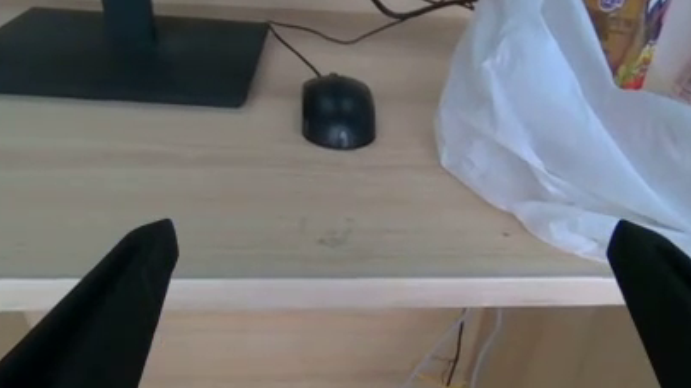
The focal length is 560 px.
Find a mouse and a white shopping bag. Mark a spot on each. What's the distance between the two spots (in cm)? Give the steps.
Mouse: at (340, 105), depth ≈ 37.7 cm
White shopping bag: at (586, 154), depth ≈ 28.9 cm
Offset in the image plane ≈ 13.8 cm
Depth offset = 37.7 - 28.9 = 8.8 cm
Total distance = √(offset in the image plane² + depth offset²) = √(13.8² + 8.8²) = 16.4 cm
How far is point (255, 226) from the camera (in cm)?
29.5
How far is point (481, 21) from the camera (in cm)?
36.1
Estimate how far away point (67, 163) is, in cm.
33.3
